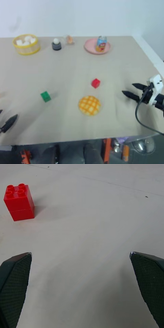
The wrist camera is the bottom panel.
What's the range from the camera to the red cube near x=19, y=202, in cm? Reply in plain English.
=> In camera coordinates, the red cube near x=19, y=202 has a depth of 17.9 centimeters.
the red cube near x=19, y=202, width
(in cm) Reply in plain English.
=> The width across the red cube near x=19, y=202 works out to 3.6 centimeters.
